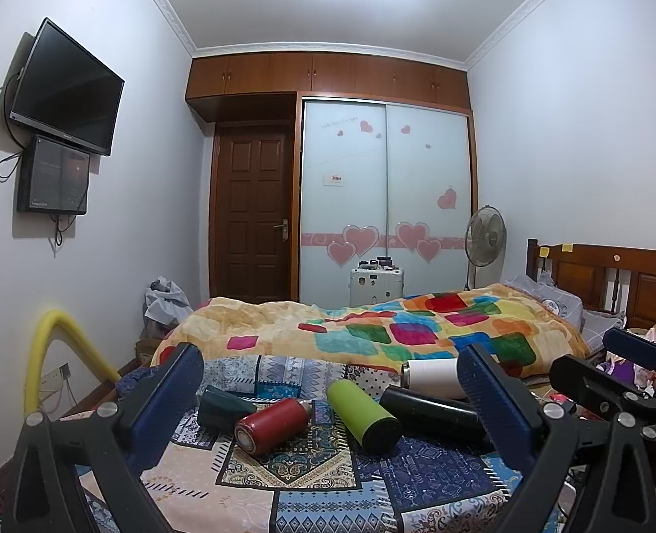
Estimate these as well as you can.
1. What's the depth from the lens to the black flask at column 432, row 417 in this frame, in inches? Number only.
15.8
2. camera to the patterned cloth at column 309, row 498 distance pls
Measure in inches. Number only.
11.3
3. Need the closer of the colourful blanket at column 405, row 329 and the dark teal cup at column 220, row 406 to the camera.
dark teal cup
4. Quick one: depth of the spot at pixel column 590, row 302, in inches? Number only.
42.9
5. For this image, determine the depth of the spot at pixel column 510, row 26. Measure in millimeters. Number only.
1394
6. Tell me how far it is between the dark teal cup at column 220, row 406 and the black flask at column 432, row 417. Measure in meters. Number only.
0.318
